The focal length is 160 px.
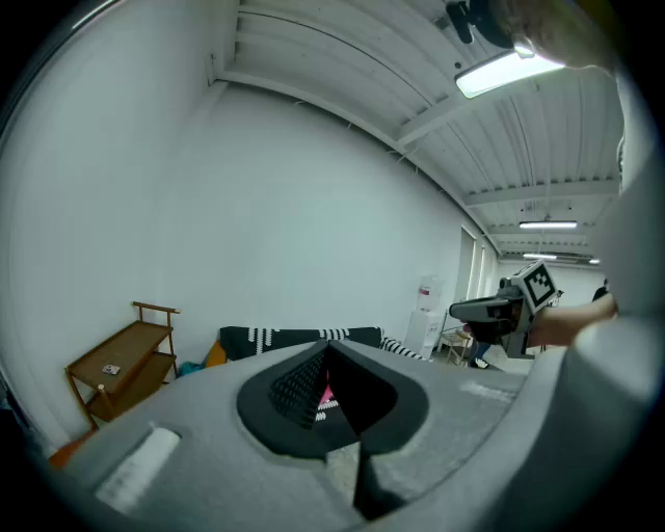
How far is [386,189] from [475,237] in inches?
145.65

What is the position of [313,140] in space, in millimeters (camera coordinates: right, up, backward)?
(-189, 1215, -1303)

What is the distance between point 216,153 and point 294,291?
131.8cm

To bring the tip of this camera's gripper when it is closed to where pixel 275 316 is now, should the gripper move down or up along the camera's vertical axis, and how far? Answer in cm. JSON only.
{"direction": "down", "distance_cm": 37.7}

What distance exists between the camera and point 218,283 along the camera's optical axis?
101.3 centimetres

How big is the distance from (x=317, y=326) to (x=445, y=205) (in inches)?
118.44

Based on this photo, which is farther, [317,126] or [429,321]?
[429,321]

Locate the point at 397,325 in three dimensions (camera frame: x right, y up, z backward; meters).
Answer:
(0.846, -0.805, -1.885)

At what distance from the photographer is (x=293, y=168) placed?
1238mm

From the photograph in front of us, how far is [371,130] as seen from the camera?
1.466 meters

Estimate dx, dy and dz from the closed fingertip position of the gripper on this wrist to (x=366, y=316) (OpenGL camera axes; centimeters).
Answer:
(35.8, -51.5, -152.7)

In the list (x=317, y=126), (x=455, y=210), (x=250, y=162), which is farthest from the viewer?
(x=455, y=210)

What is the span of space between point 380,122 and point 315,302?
7.239 feet

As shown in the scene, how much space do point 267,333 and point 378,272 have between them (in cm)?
125.8

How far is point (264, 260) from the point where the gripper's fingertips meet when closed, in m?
1.194

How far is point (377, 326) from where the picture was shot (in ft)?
5.640

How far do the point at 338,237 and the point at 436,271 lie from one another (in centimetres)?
191.5

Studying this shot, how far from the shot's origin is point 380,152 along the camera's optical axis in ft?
5.593

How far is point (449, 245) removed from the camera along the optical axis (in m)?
2.541

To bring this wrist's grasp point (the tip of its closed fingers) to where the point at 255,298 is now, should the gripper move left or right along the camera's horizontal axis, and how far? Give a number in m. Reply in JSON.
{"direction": "left", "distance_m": 0.614}

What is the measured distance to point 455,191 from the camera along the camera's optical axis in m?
2.369

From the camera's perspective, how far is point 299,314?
1310 millimetres

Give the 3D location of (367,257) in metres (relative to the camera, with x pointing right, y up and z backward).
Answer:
(0.365, 0.075, -1.622)

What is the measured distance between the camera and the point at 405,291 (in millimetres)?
1933

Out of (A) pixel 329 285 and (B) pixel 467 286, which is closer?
(A) pixel 329 285

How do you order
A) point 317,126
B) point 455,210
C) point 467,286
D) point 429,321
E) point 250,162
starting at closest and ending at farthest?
point 250,162 → point 317,126 → point 429,321 → point 455,210 → point 467,286

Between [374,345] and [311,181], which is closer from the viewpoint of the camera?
[311,181]
